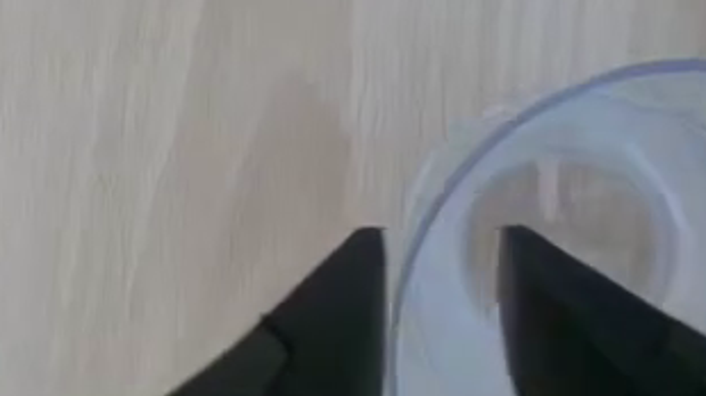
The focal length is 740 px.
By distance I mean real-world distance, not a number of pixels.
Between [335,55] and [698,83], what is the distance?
0.278 ft

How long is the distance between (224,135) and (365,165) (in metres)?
0.034

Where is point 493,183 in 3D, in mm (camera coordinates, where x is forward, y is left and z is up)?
(168, -32, 4)

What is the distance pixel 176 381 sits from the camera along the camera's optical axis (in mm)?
181

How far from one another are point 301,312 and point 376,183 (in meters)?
0.098

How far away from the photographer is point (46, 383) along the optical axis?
183 millimetres

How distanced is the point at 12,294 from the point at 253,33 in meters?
0.086

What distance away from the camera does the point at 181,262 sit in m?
0.178

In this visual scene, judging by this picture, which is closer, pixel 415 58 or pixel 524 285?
pixel 524 285

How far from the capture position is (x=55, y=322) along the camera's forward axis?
181mm

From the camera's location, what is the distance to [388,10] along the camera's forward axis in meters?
0.169

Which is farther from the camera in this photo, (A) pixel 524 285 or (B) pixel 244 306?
(B) pixel 244 306

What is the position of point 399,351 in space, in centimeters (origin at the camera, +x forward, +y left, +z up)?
(17.1, -1.1, -3.5)

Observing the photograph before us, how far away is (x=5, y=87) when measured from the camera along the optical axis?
0.578 feet

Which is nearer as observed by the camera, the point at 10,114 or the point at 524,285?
the point at 524,285

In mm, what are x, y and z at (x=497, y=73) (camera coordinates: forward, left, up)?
(169, -34, 29)

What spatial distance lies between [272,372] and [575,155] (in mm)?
118

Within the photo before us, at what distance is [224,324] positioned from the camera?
0.179 m

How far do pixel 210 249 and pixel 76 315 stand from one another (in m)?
0.036

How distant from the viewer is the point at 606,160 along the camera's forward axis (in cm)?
16.6

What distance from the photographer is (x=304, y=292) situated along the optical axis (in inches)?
3.28
